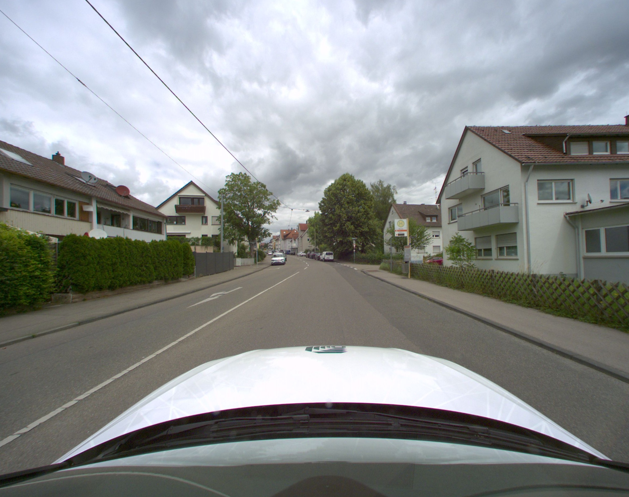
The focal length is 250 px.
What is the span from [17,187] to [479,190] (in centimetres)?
2788

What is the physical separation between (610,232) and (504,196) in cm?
602

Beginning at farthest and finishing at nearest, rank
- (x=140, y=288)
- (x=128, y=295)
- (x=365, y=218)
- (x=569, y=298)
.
(x=365, y=218) → (x=140, y=288) → (x=128, y=295) → (x=569, y=298)

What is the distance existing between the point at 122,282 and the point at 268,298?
7626 millimetres

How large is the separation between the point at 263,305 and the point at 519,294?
7.41m

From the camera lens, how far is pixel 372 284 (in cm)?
1200

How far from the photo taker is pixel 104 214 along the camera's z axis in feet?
69.8

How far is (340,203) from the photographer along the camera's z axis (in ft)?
150

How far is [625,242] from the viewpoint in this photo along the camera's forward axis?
44.2 ft

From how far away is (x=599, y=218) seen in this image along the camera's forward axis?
490 inches

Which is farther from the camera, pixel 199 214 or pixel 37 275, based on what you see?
pixel 199 214

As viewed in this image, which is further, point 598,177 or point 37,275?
point 598,177

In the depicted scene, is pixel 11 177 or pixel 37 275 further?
pixel 11 177

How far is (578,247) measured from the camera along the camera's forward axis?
13361 mm

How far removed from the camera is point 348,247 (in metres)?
42.4

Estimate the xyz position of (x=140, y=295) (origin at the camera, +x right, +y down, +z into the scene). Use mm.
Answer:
(-7429, 1979, 10848)

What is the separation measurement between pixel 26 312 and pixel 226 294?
5776 millimetres

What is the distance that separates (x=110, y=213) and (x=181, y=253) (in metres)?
11.1

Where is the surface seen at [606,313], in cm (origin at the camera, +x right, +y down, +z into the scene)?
(573, 125, 466)

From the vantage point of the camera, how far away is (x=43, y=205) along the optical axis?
17601 mm

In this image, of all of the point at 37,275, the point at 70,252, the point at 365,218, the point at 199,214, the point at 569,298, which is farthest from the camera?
the point at 365,218

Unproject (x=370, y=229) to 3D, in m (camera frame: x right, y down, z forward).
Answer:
(10.36, -3.41, 44.96)

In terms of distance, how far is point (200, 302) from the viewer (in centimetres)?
887
